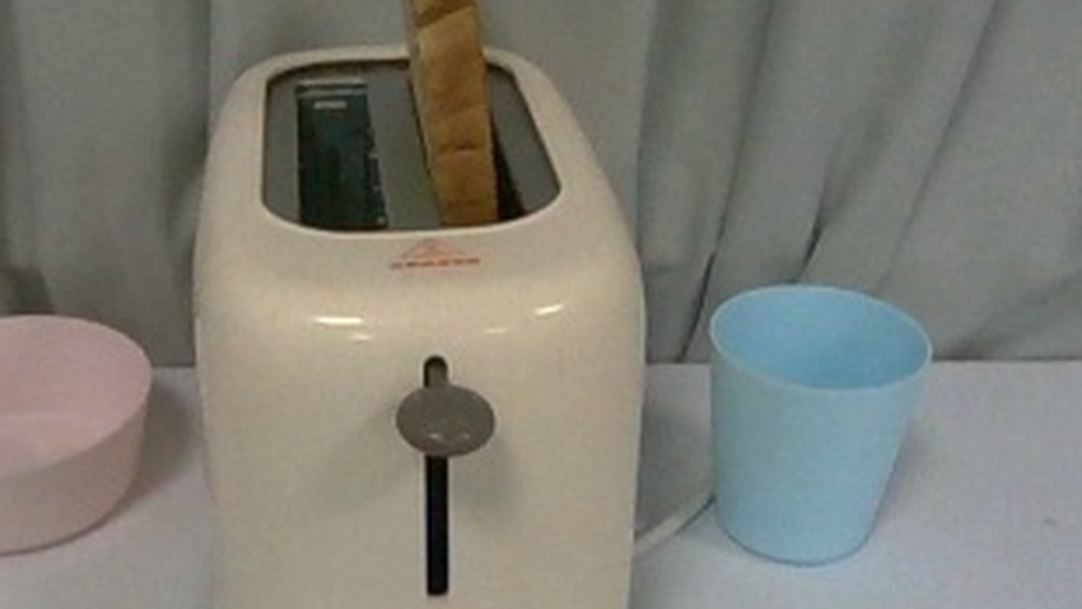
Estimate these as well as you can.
If this shot were printed on clear film and looked at from the back, would the light blue cup appear on the right or left of the cream toaster? -> left
Does nudging the cream toaster on its left side, as the camera sees it, move it farther or closer, relative to the light blue cup? -> closer
